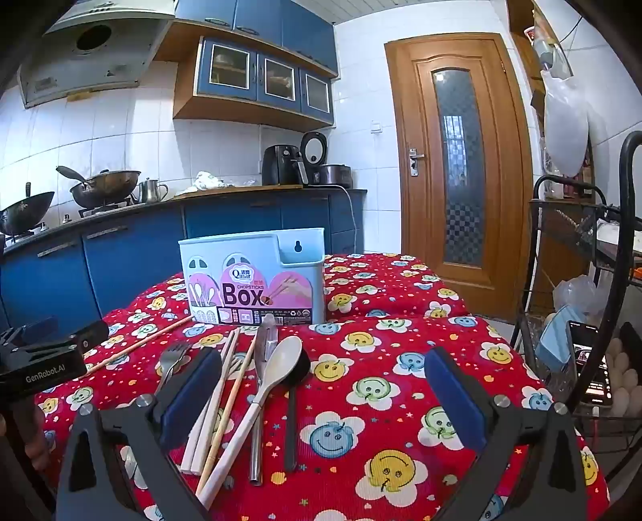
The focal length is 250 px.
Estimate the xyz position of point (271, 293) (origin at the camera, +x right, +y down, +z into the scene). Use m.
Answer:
(-0.058, 0.017, 0.279)

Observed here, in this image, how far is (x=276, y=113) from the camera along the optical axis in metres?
1.24

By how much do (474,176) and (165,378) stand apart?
5.149 ft

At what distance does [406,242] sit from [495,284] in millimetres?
648

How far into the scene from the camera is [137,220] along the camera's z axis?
60.3 centimetres

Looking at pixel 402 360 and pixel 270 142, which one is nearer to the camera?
pixel 402 360

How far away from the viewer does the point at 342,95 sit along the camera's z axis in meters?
1.46

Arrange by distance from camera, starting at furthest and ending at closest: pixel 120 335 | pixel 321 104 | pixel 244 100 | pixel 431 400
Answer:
pixel 321 104, pixel 244 100, pixel 120 335, pixel 431 400

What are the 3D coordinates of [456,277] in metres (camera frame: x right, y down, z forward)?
(0.845, -0.005, 1.384)

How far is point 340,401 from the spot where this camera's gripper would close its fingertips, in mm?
62

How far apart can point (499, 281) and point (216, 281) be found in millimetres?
1518

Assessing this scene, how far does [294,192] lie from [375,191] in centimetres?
69.1

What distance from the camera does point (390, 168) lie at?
145.7 centimetres

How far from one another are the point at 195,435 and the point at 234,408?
0.04 meters

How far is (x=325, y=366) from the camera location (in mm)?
202

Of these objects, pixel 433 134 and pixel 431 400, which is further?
pixel 433 134

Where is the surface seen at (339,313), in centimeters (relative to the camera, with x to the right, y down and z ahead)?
(2.4, 4.7, 33.3)

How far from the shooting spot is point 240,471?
104mm

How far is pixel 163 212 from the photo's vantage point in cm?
67.3

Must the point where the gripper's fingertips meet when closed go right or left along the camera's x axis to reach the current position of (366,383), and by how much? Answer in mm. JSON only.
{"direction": "right", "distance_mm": 34}

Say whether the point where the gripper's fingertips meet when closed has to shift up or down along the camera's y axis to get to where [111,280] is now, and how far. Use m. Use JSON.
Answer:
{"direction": "up", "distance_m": 0.030}

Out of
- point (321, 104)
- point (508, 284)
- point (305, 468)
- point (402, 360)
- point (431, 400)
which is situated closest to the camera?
point (305, 468)

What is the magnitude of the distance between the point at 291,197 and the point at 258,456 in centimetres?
112.8

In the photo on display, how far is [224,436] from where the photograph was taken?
5.03 inches

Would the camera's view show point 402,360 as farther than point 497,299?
No

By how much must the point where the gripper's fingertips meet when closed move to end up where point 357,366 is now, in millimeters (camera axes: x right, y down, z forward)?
(30, 39, 70)

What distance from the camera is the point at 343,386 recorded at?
0.582ft
